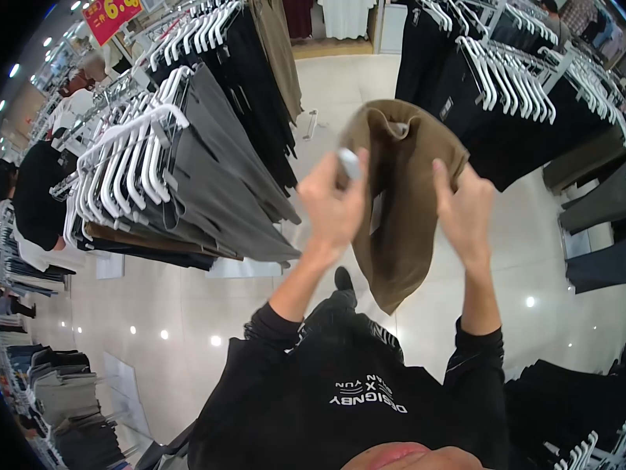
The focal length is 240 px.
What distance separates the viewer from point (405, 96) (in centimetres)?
125.8

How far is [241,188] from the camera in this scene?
2.437 feet

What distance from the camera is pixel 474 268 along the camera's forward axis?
24.4cm

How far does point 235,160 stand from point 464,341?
0.78m

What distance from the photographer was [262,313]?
0.39 m

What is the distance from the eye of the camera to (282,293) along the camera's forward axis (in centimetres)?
35.2

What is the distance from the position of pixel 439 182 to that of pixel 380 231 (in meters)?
0.28

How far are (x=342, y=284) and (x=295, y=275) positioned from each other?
4.194 ft

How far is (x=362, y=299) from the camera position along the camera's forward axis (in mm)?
1552

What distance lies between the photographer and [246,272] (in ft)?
5.54

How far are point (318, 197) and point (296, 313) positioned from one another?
188 millimetres

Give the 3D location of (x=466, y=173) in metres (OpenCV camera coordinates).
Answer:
(0.172, -0.071, 0.225)

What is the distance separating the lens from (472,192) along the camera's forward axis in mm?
215

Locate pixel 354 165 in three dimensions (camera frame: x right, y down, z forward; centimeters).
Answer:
(4.1, -7.2, 23.6)

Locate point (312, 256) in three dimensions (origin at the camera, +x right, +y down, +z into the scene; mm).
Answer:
(0, 29, 319)

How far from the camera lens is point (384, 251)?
22.98 inches
